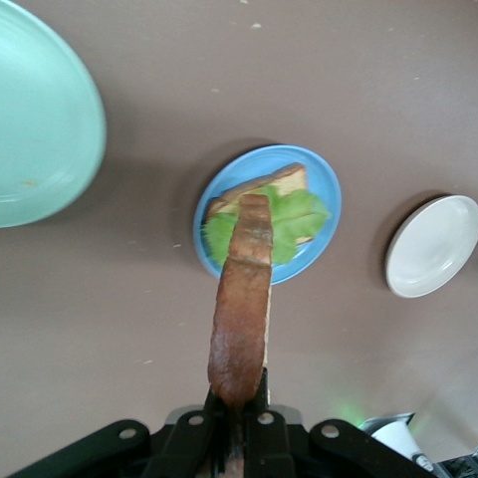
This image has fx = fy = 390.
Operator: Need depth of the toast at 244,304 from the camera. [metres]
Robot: About 0.132 m.
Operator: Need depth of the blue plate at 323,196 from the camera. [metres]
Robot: About 0.524 m.
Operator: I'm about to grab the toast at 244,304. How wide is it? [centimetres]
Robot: The toast at 244,304: about 1.8 cm.
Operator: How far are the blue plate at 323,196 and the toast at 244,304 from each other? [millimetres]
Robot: ~410 mm
